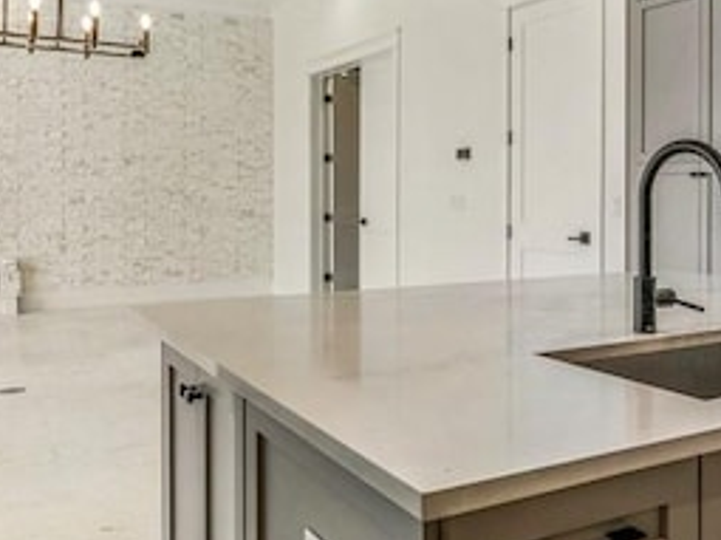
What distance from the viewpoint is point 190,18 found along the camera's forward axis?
8337 mm

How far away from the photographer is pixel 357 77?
7.71 metres

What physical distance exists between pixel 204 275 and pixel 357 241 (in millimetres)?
1686

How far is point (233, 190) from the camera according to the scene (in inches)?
341

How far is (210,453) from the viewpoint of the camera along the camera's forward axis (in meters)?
1.67

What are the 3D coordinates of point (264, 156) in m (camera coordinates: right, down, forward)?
(-0.96, -1.18, 8.75)

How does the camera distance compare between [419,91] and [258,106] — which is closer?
[419,91]

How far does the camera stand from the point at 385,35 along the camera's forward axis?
6230 millimetres

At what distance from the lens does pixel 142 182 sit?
327 inches

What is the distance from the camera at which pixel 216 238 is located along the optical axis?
8.62 meters

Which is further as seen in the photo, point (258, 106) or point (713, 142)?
point (258, 106)

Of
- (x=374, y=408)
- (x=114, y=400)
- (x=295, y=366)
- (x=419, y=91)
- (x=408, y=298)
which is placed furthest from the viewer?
(x=419, y=91)

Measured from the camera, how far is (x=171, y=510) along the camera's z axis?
77.0 inches

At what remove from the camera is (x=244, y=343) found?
1.64m

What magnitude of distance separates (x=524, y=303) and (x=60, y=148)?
6.74 metres

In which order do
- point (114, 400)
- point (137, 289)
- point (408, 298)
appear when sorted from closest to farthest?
point (408, 298)
point (114, 400)
point (137, 289)

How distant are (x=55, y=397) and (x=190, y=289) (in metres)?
3.56

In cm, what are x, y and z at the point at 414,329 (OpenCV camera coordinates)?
(12, 12, 179)

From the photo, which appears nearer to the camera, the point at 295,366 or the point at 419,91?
the point at 295,366

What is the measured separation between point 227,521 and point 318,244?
6384 mm

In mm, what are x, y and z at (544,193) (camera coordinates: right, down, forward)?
(1025, -430, 4628)

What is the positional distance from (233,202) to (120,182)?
109cm

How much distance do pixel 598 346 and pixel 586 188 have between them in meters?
2.87
